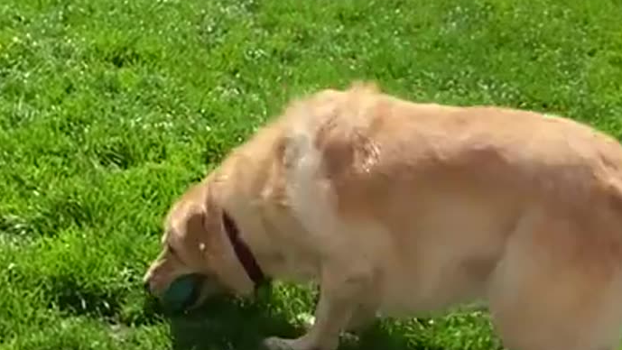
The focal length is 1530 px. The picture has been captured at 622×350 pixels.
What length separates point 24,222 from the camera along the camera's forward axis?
522 centimetres

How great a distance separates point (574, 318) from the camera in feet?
12.7

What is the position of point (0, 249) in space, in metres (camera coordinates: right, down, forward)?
(-1.01, 0.24, 4.96)

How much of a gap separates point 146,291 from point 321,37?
3.19 m

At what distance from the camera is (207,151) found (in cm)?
595

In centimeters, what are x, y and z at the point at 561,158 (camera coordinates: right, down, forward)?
(64, -4, 391)

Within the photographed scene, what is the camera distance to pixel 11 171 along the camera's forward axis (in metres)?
5.57

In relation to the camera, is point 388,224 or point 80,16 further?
point 80,16

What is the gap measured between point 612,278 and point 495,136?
0.48m

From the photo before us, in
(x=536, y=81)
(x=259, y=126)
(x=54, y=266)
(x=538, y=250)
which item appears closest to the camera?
(x=538, y=250)

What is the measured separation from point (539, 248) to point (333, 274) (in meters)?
0.68

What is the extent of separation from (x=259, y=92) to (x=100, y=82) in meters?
0.69

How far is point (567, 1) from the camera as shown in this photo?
29.3ft

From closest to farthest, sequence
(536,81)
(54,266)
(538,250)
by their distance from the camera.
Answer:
(538,250), (54,266), (536,81)

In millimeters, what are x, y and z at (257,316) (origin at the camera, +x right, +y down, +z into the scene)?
(-165, 437, 4734)

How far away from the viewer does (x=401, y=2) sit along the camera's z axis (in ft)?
28.2

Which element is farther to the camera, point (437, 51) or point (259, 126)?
point (437, 51)

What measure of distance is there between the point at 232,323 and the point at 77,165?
1322mm

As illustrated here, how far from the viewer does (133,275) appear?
4.87 metres

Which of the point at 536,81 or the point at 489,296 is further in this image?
the point at 536,81

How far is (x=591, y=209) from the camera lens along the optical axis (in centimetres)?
384

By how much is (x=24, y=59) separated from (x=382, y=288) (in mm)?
3100

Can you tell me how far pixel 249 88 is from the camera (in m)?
6.80
